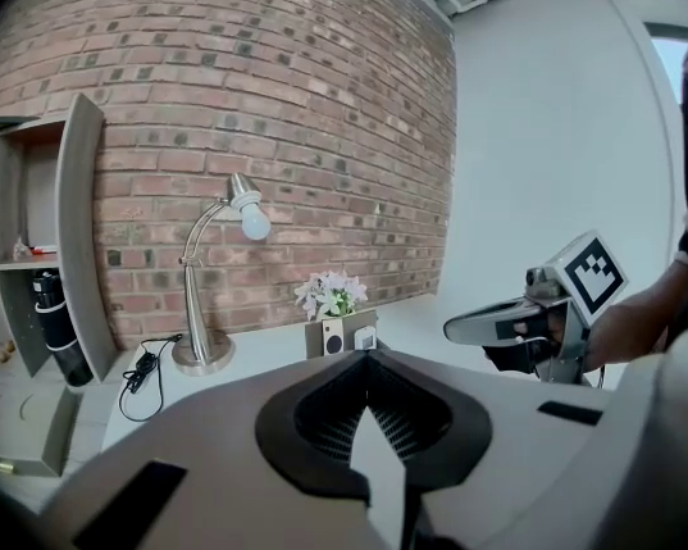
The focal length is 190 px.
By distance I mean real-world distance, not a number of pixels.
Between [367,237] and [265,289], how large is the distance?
389 mm

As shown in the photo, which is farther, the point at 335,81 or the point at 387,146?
the point at 387,146

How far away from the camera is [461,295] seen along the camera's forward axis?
956mm

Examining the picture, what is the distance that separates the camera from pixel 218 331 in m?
0.510

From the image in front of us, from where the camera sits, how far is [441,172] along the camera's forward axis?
0.824 meters

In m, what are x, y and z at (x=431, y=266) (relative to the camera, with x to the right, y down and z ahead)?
(0.464, -0.044, 0.967)

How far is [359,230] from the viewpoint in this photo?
2.202ft

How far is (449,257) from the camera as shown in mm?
992

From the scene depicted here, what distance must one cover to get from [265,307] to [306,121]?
0.569 metres

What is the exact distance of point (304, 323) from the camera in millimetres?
648

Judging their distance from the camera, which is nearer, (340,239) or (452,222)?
(340,239)

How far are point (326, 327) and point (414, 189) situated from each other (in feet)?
2.342

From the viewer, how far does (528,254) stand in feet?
2.186

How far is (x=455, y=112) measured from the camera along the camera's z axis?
2.531ft

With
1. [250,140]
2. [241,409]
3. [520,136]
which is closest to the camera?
[241,409]

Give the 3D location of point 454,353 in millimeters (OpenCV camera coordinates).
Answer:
(329, 245, 517)

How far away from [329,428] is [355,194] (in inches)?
25.54

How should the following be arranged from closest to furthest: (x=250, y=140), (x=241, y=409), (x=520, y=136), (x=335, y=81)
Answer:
(x=241, y=409) < (x=250, y=140) < (x=335, y=81) < (x=520, y=136)

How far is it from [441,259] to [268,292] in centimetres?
90.4

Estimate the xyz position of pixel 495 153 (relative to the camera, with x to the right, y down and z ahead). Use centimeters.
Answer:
(75.7, -61.1, 69.3)

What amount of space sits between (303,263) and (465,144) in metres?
1.057

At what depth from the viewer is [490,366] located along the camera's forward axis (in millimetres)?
449
